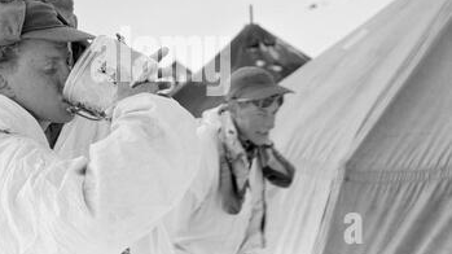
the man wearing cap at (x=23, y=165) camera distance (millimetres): 2578
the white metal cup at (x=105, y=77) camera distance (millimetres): 2627
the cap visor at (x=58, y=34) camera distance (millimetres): 2769
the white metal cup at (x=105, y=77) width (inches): 5
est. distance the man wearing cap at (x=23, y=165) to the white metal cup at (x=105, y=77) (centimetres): 24
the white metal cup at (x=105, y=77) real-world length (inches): 7
